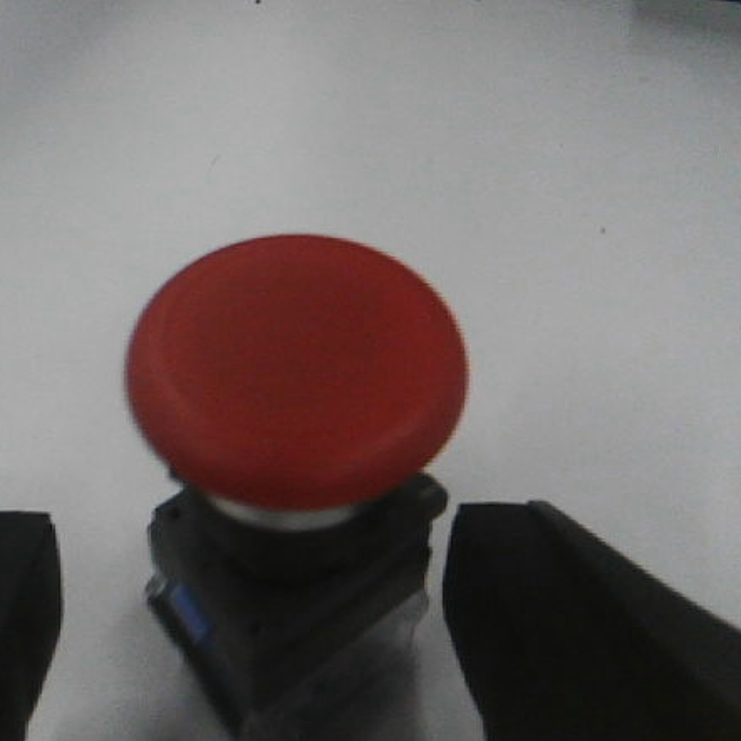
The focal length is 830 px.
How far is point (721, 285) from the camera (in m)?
0.20
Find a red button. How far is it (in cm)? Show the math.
Pixel: (295, 364)
Endpoints: (128, 372), (466, 372)
Size in the image = 466 - 128 = 338 px
Real size ~ 3.6 cm
Distance = focal length * real size / size in the image = 830 * 3.6 / 338 = 8.8 cm
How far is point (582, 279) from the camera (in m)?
0.20
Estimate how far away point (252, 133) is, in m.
0.24
